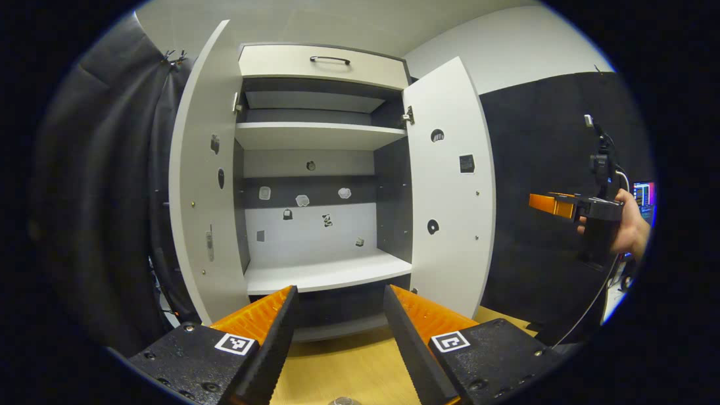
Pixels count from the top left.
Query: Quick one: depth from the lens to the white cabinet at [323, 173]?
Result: 73.6 cm
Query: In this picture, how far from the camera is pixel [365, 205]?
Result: 79.5 cm
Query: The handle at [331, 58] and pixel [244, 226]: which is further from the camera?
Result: Pixel [244, 226]
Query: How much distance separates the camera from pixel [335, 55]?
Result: 44.4 cm
